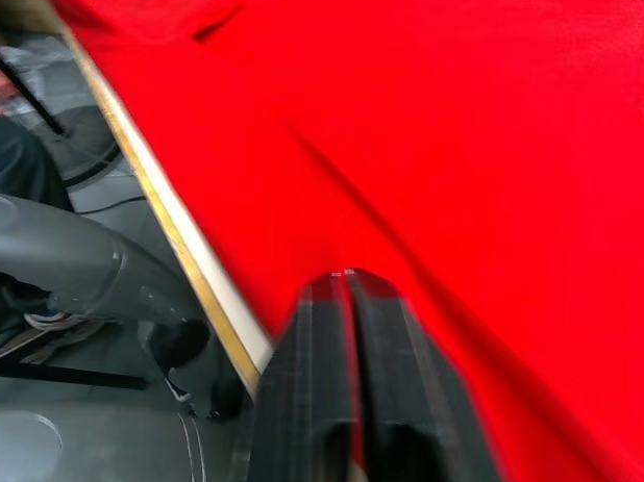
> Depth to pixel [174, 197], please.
0.161 meters
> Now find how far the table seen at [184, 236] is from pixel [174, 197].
0.020 meters
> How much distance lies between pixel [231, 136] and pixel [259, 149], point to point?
0.018 meters
